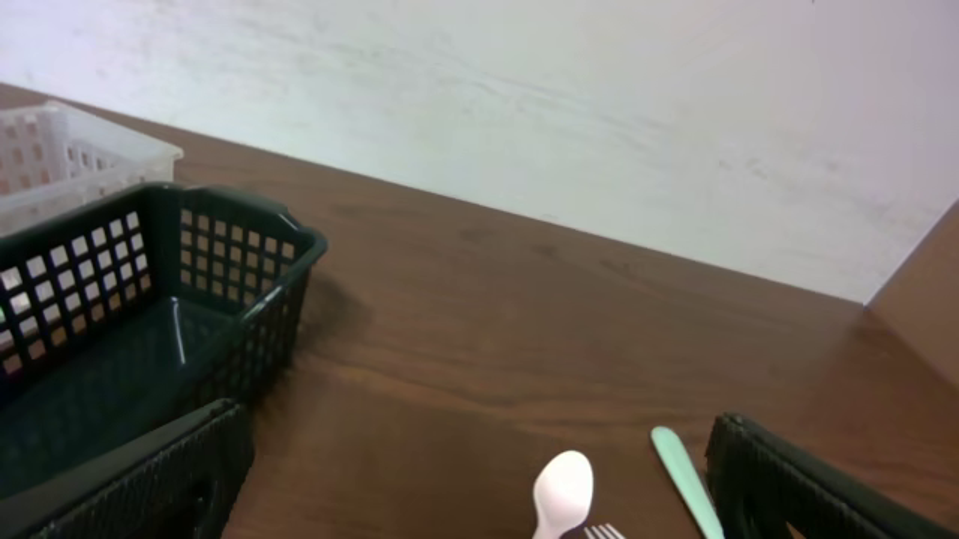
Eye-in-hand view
The white spoon at pixel (564, 481) — how much sideways and how much up or down to line up? [millimeters] Answer in JSON. Positive means left and up. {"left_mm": -52, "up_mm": -162}
How far forward along the gripper's pointing direction does the white handle at pixel (667, 442) sit relative to the gripper's fingertips? [millimeters] Answer in JSON. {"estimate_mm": 187}
State the distance between the gripper fingertips and the white basket at pixel (75, 157). [millimeters] Answer in JSON. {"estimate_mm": 405}
